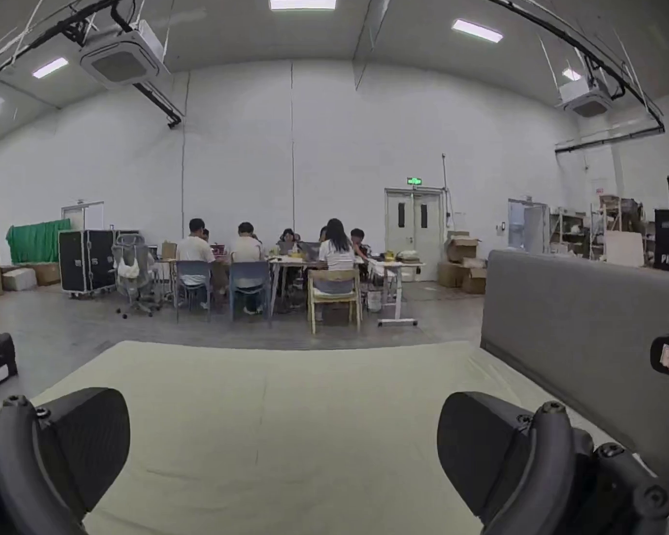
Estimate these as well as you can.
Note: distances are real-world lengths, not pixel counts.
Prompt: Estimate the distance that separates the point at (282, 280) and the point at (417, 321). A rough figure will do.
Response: I'd say 2.2 m.

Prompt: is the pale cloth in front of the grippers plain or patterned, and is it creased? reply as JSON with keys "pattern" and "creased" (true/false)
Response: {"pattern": "plain", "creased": true}

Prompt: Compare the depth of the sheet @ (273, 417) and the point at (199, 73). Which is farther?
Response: My answer is the point at (199, 73).

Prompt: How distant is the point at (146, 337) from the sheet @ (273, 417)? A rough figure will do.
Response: Just about 2.6 m.

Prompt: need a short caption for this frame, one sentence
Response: A robot's grippers wait over a cloth-covered surface while people work at a table behind.

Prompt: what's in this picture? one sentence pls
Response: A wide-angle view of a large white-walled room, with two dark gripper parts at the bottom edges, a pale cloth-covered surface in front, a grey padded-looking panel on the right, and a group of people seated around tables near a double door.

